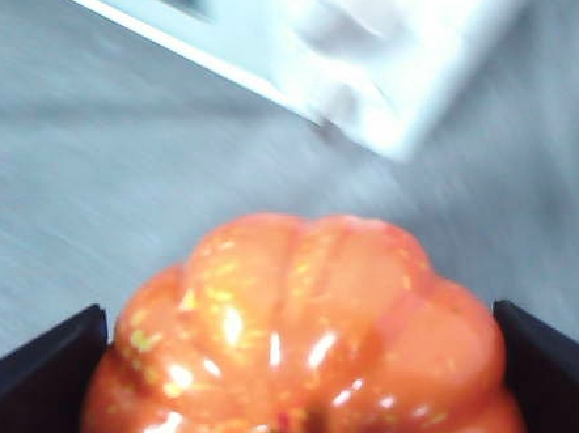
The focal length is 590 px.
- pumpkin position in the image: [307, 372]
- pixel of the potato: no potato in this image
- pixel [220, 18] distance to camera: 22.0 centimeters
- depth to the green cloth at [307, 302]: not in frame
